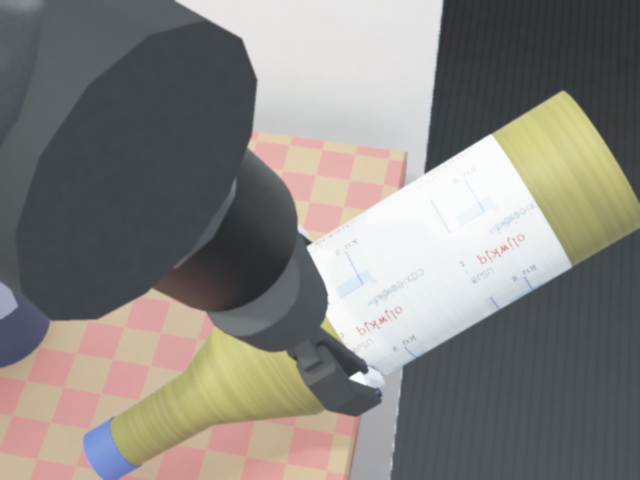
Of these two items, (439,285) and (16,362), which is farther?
(16,362)

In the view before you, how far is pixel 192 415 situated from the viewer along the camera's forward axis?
535mm

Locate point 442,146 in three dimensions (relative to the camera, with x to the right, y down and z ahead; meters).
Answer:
(0.217, -0.166, 1.872)

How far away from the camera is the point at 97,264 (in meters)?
0.273

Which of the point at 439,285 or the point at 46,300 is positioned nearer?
the point at 46,300

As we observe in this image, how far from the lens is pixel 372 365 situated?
510mm

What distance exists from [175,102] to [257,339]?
6.12 inches

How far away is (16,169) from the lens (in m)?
0.236

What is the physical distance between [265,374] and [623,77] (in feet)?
5.304

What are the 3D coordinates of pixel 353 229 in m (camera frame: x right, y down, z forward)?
(0.016, -0.005, 0.514)

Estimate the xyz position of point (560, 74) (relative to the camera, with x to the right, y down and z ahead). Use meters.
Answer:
(0.449, -0.309, 1.973)

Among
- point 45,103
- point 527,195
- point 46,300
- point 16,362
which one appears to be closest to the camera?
point 45,103

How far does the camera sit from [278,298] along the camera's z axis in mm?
395

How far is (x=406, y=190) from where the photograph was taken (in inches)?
20.31

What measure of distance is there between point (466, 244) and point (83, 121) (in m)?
0.279

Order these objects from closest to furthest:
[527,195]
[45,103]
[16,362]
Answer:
[45,103] < [527,195] < [16,362]

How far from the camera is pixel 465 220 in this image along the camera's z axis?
0.488 metres

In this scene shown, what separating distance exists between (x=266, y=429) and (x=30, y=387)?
0.140 metres

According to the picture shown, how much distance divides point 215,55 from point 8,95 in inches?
2.27

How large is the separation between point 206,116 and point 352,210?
0.410 metres

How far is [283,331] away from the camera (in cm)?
40.4

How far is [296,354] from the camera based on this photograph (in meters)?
0.423

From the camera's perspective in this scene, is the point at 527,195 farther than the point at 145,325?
No
